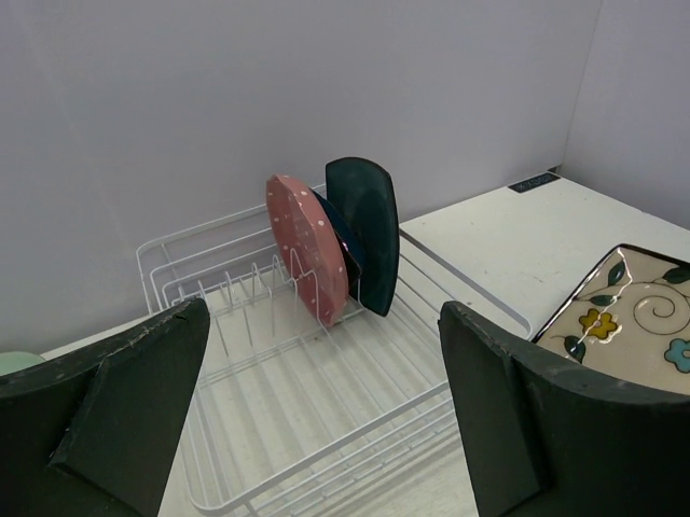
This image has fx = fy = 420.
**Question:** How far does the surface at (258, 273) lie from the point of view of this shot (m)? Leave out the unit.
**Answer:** 0.637

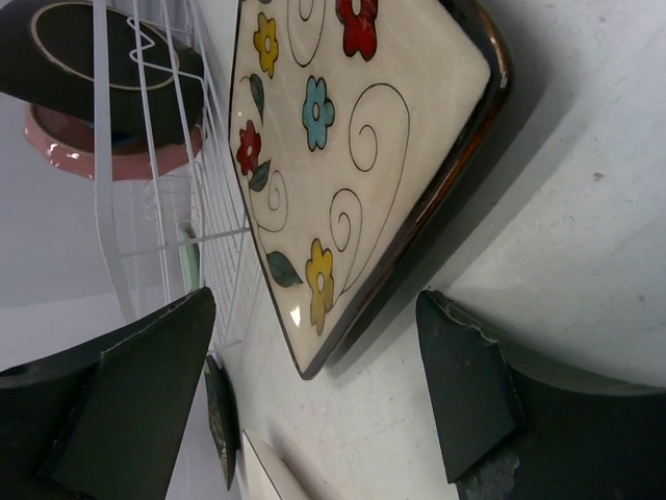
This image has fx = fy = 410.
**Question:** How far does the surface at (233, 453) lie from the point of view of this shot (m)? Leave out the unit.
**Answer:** 0.666

